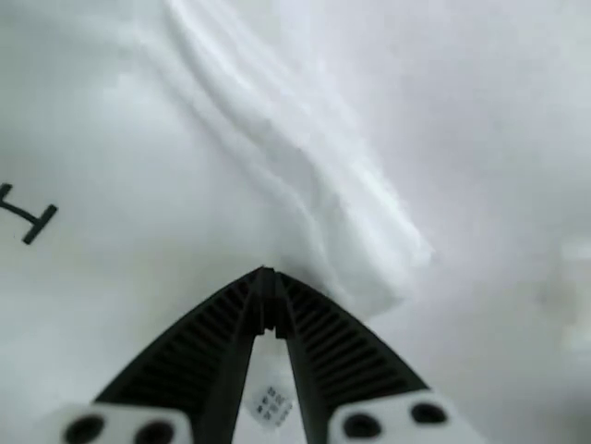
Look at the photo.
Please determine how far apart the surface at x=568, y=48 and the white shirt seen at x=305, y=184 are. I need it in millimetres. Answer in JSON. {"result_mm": 92}
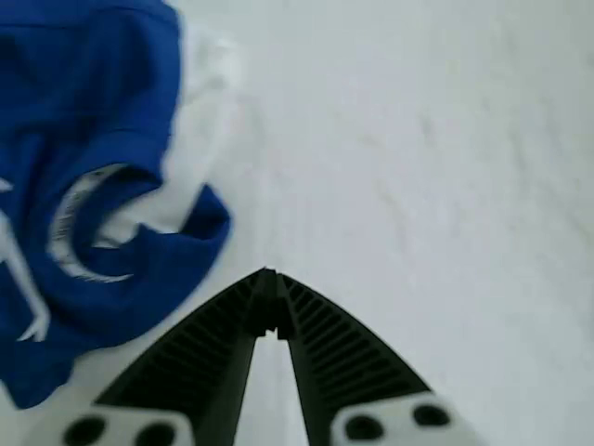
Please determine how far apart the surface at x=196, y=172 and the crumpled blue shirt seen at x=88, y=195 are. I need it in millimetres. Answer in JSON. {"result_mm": 52}
